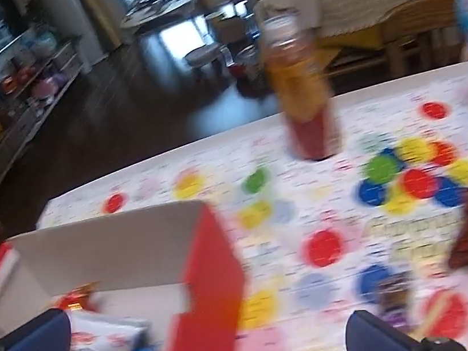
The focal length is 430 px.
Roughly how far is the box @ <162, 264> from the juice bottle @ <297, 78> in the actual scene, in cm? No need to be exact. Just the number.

26

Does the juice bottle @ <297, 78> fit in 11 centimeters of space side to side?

yes

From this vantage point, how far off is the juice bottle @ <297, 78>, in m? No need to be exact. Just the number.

0.47

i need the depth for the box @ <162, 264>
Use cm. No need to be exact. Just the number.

45

